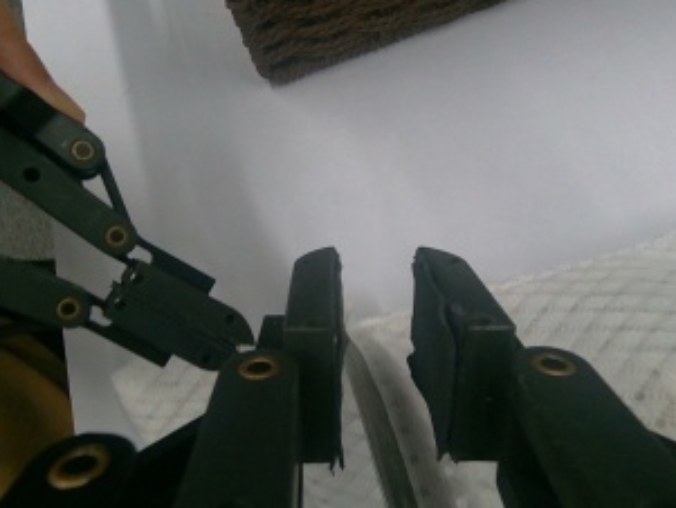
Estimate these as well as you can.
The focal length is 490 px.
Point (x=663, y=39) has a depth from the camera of 20.4cm.
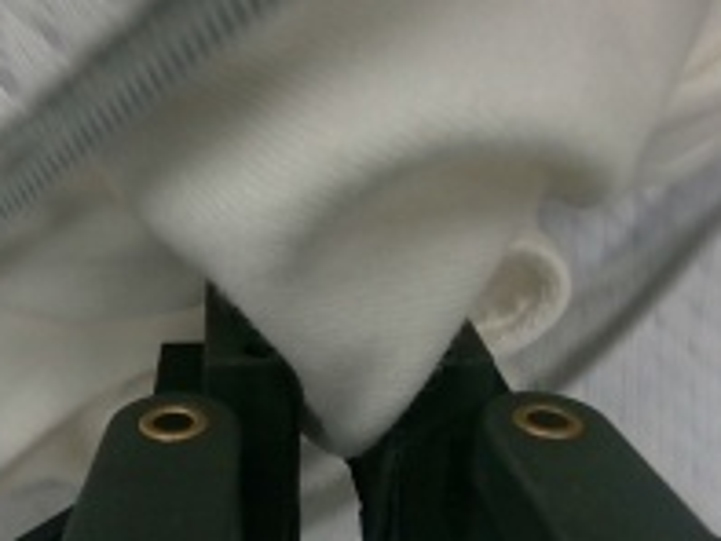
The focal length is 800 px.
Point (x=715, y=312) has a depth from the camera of 16.0cm.
